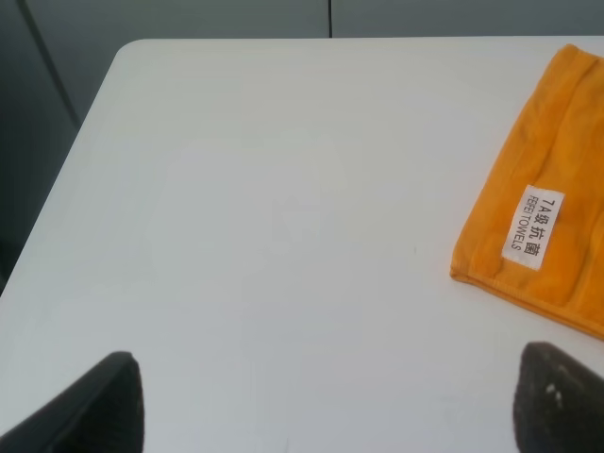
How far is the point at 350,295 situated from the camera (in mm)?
433

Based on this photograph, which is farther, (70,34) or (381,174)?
(70,34)

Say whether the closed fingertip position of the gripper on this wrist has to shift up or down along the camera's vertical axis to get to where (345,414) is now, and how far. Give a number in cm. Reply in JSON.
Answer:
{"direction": "down", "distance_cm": 9.1}

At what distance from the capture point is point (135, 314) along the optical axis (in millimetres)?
425

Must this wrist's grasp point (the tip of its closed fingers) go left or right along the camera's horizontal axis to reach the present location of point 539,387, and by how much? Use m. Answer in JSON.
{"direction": "right", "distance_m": 0.041}

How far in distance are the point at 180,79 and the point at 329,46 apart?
0.538ft

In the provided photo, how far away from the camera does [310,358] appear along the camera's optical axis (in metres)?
0.40

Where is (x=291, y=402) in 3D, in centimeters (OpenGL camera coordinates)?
(-1.1, -11.5, -38.3)

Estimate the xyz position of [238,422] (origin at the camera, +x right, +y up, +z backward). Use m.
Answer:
(-0.045, -0.125, -0.375)

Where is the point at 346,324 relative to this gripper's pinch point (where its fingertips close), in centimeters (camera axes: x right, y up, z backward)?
(2.6, -3.9, -29.5)

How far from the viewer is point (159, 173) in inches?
20.21

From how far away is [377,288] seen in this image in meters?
0.44

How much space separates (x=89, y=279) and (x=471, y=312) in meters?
0.29

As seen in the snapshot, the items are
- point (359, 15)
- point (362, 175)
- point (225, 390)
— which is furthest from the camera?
point (359, 15)

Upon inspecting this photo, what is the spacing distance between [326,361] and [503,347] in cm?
12.5

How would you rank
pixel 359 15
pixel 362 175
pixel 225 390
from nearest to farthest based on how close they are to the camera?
pixel 225 390 → pixel 362 175 → pixel 359 15

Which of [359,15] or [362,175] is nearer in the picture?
[362,175]

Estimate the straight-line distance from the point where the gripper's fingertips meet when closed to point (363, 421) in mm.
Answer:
271

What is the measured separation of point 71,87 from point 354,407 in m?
0.68

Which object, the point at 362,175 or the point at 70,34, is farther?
the point at 70,34

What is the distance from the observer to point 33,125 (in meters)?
0.90

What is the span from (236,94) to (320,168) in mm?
132

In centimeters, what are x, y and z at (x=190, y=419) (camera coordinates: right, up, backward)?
(-7.6, -12.4, -37.7)

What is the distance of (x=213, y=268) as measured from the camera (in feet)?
1.48

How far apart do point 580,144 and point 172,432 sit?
400 millimetres

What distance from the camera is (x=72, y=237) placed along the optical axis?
18.52 inches

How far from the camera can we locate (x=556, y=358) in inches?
4.33
